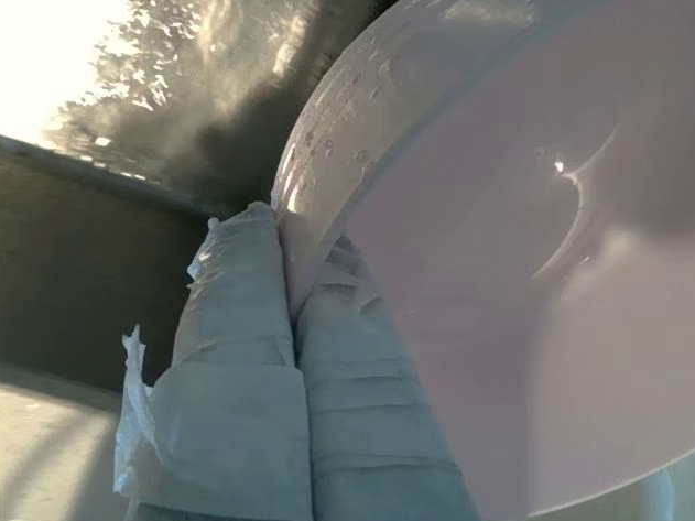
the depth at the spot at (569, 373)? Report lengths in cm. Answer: 20.8 cm
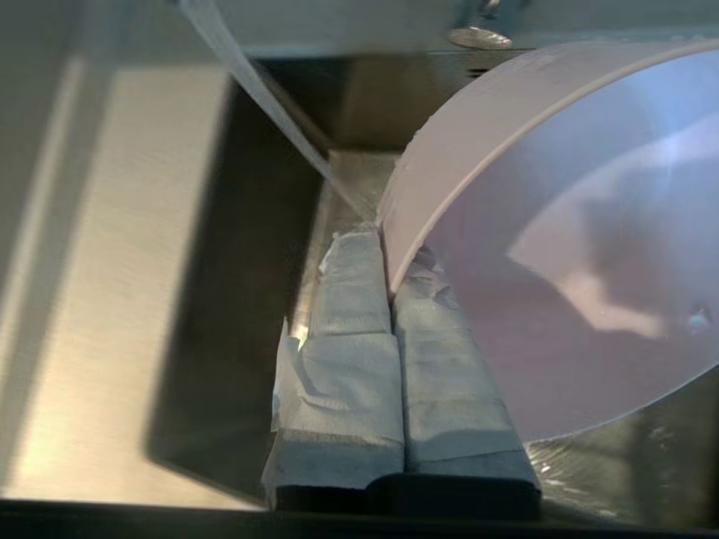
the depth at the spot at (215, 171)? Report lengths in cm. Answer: 50.4 cm
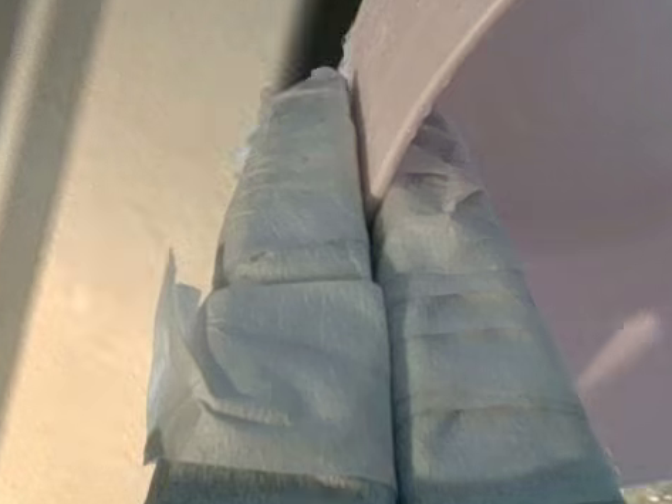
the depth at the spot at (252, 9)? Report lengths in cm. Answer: 53.0 cm
